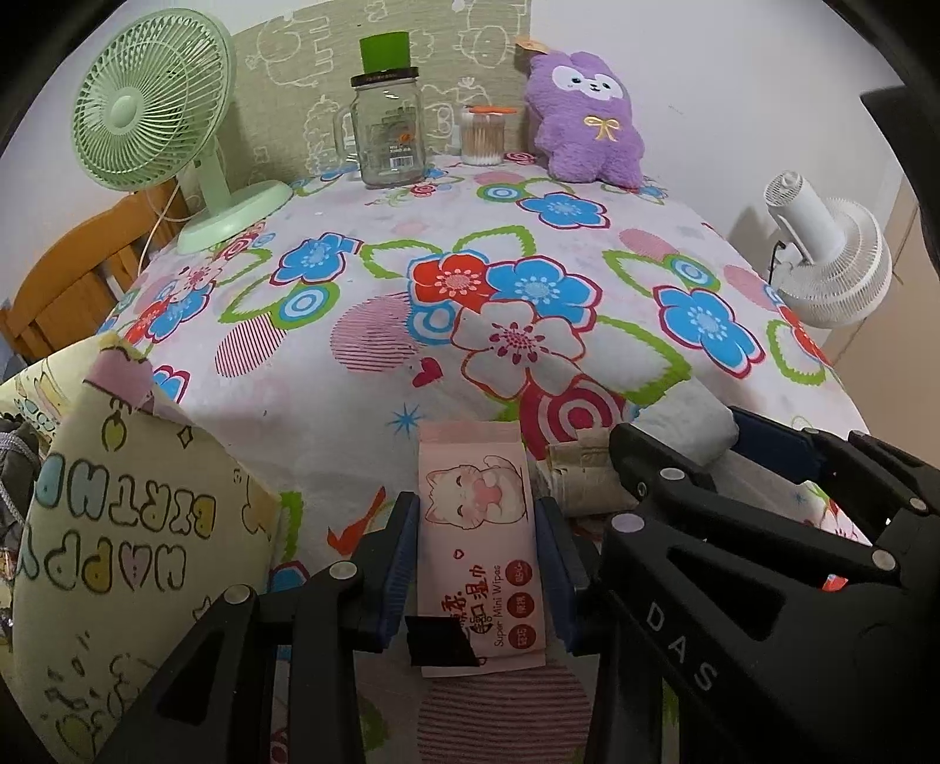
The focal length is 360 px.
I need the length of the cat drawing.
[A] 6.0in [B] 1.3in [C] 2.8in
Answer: [B] 1.3in
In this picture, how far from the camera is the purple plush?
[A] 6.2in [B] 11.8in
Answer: [B] 11.8in
